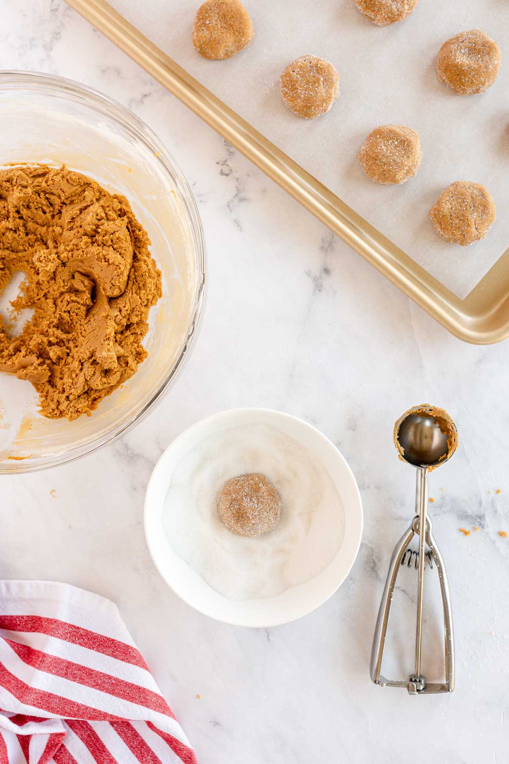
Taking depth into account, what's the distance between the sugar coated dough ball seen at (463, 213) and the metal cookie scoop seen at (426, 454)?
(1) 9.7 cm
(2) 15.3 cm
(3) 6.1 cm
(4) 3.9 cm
2
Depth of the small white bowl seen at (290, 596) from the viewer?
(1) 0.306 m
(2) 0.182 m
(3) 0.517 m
3
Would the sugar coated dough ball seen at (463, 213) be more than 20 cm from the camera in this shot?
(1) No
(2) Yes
2
